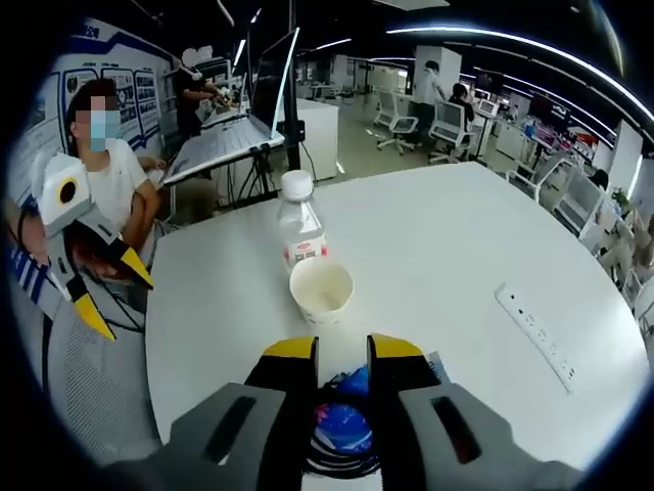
Query: the camera and the grey floor @ (368,143) less than 20 ft apart?
1. Yes 2. No
Result: 1
Query: Which sits further from the lens, the tilted desk @ (220,143) or pixel (288,257)?
1. the tilted desk @ (220,143) 2. pixel (288,257)
Result: 1
Query: From the camera's point of view, is pixel (508,226) or pixel (368,143) farther away?
1. pixel (368,143) 2. pixel (508,226)
Result: 1
Query: Give me the depth of pixel (363,246).
1. 0.6 ft 2. 0.3 ft 3. 0.1 ft 4. 1.3 ft
Result: 4
Query: Compute the depth of pixel (281,158) in camera coordinates.
1. 7.6 ft 2. 2.1 ft 3. 4.0 ft
Result: 1
Query: How far from the camera would you say pixel (359,153) is?
1. 8.8 ft 2. 2.4 ft 3. 4.6 ft
Result: 1
Query: Could you estimate how far pixel (381,104) is from the camera?
1. 16.0 ft 2. 29.4 ft 3. 8.7 ft
Result: 3
